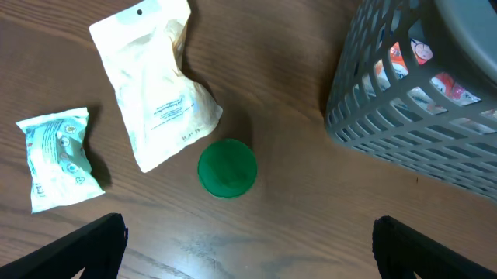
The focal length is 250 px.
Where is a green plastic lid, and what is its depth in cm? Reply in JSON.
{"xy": [227, 162], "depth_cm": 27.4}
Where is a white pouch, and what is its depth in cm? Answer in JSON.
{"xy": [64, 184], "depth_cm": 29.4}
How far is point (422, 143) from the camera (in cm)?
22.6
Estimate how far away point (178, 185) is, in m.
0.344
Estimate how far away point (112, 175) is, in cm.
33.8
